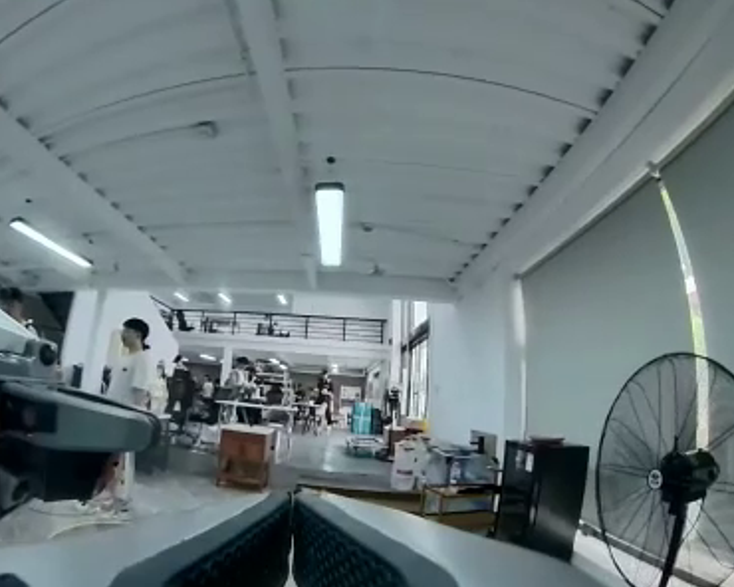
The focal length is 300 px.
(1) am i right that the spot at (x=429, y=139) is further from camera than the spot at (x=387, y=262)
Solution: No
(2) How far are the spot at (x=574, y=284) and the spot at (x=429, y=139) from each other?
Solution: 1.60 m
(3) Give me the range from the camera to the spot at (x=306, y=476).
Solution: 3.31 m
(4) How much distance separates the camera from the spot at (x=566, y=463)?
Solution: 1.54 m
